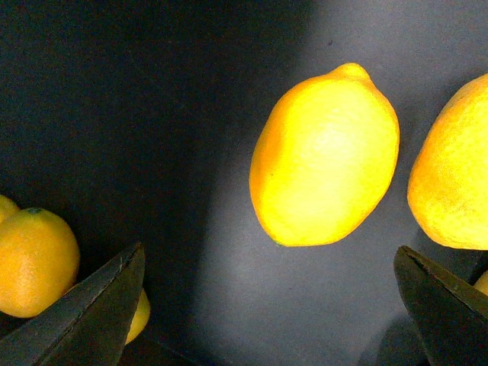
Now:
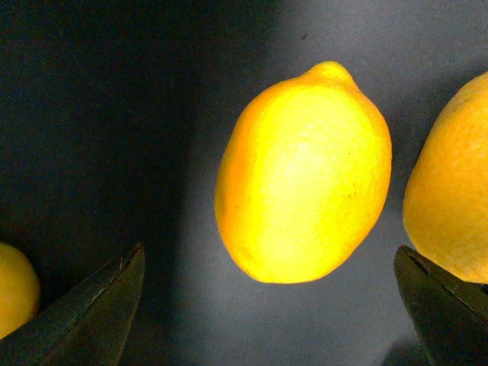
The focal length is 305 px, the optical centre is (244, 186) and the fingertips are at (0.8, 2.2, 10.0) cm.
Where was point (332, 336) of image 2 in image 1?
[341, 309]
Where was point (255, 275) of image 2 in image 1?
[278, 239]
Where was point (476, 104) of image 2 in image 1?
[468, 100]
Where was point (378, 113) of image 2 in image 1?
[390, 106]
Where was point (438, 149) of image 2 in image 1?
[437, 137]
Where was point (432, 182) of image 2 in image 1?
[431, 163]
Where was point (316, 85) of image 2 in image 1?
[340, 80]
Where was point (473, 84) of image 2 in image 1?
[469, 85]
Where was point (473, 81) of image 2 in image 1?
[469, 83]
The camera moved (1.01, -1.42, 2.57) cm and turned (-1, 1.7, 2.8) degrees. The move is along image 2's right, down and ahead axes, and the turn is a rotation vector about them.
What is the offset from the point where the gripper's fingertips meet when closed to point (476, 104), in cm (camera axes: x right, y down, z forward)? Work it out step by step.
In image 1: (468, 100)
Lens distortion: small
With the camera's turn undone = (468, 100) rotated by (1, -1.7, -2.8) degrees = (451, 86)
Parallax in x = 451 − 476 = -25 px
Pixels from centre = 451 − 244 = 207 px
Depth = (focal length × move right − pixels from centre × move ahead) ÷ parallax = (305 × 1.01 − 207 × 2.57) ÷ (-25) = (308.05 − 531.99) ÷ (-25) = -223.94 ÷ (-25) = 9.0 cm
Right of the camera = (x − centre x) × depth ÷ focal length = (476 − 244) × 9.0 ÷ 305 = 6.8 cm
Down from the camera = (y − centre y) × depth ÷ focal length = (104 − 186) × 9.0 ÷ 305 = -2.4 cm
Offset = (right, down, depth) − fingertips = (6.8, -2.4, 9.0) − (0.8, 2.2, 10.0) = (6.0, -4.6, -1.0) cm
If I closed now, would that point be between the fingertips? no
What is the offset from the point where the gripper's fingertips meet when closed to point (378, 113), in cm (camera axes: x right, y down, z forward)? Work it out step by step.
In image 1: (390, 106)
Lens distortion: small
With the camera's turn undone = (390, 106) rotated by (1, -1.7, -2.8) degrees = (376, 95)
Parallax in y = 95 − 113 = -18 px
Pixels from centre = 95 − 186 = -91 px
Depth = (focal length × move down − pixels from centre × move ahead) ÷ parallax = (305 × (-1.42) − (-91) × 2.57) ÷ (-18) = (-433.1 − (-233.87)) ÷ (-18) = -199.23 ÷ (-18) = 11.1 cm
Right of the camera = (x − centre x) × depth ÷ focal length = (378 − 244) × 11.1 ÷ 305 = 4.9 cm
Down from the camera = (y − centre y) × depth ÷ focal length = (113 − 186) × 11.1 ÷ 305 = -2.7 cm
Offset = (right, down, depth) − fingertips = (4.9, -2.7, 11.1) − (0.8, 2.2, 10.0) = (4.1, -4.9, 1.1) cm
If I closed now, would that point be between the fingertips? no
